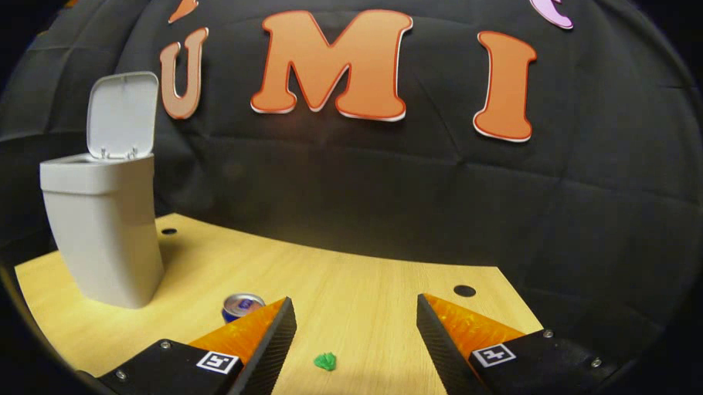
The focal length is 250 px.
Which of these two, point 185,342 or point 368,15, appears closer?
point 185,342

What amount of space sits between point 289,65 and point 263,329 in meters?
0.569

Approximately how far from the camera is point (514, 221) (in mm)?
514

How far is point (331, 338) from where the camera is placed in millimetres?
324

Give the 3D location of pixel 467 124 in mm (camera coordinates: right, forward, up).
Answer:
(249, 464, 175)

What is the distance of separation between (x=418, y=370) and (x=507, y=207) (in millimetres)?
448

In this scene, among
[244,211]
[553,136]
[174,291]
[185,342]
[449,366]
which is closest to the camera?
[449,366]

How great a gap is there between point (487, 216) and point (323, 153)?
42.2cm

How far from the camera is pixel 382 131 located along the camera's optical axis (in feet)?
1.646

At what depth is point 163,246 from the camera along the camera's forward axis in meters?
0.491

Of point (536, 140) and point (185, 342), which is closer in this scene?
point (185, 342)

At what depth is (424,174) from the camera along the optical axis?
51.9 centimetres

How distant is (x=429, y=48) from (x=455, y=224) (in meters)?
0.461

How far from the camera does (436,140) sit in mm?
488

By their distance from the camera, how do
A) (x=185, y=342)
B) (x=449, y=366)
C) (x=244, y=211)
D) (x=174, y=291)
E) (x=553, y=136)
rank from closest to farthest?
(x=449, y=366)
(x=185, y=342)
(x=174, y=291)
(x=553, y=136)
(x=244, y=211)

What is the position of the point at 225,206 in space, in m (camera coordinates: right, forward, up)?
(-0.362, 0.647, -0.031)

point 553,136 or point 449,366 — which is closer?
point 449,366

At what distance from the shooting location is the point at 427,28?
40.6 cm

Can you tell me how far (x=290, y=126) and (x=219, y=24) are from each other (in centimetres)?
47.2

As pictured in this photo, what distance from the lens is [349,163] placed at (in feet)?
1.771

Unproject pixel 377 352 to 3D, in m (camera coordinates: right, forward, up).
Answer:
(0.039, 0.299, -0.262)

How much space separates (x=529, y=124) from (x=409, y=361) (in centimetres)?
58.0

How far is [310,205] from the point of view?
595mm
